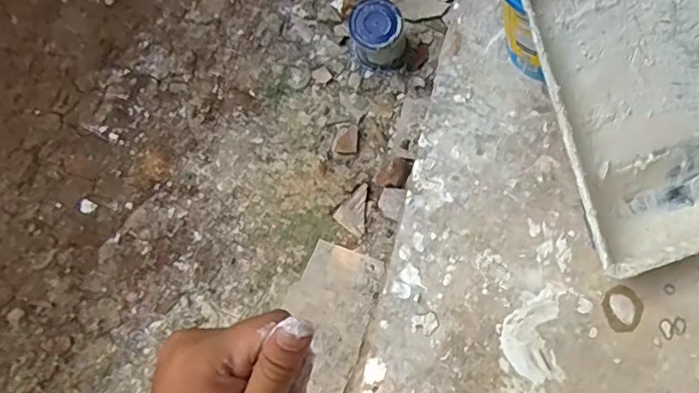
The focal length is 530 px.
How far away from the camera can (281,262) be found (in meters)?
1.44

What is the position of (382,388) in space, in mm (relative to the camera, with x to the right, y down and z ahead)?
(44, 230, 635)

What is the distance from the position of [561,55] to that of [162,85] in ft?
4.77

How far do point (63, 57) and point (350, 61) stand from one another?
932mm

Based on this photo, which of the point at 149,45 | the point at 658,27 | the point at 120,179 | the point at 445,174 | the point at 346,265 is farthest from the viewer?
the point at 149,45

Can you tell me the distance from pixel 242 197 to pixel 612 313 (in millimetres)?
1144

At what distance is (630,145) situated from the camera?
0.58m

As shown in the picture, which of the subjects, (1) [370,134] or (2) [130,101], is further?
(2) [130,101]

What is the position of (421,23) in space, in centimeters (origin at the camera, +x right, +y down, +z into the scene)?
(23.1, -52.9, 162.2)

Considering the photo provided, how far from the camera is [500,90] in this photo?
75.0 centimetres

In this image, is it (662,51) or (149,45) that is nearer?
(662,51)

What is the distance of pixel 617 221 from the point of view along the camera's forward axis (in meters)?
0.61

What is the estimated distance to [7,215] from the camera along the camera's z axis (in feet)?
5.75

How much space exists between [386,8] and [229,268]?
2.695 ft

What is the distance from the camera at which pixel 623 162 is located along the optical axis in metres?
0.59

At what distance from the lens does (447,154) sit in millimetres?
729

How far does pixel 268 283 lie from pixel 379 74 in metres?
0.68

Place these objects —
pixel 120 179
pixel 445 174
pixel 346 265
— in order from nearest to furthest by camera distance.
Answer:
pixel 445 174, pixel 346 265, pixel 120 179

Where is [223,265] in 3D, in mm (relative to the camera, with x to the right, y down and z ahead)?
(-319, 186, 1506)

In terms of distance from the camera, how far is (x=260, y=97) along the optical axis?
1.67 metres

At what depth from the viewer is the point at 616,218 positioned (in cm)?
61.5

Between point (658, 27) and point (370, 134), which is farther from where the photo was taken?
point (370, 134)

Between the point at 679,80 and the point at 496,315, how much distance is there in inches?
14.09
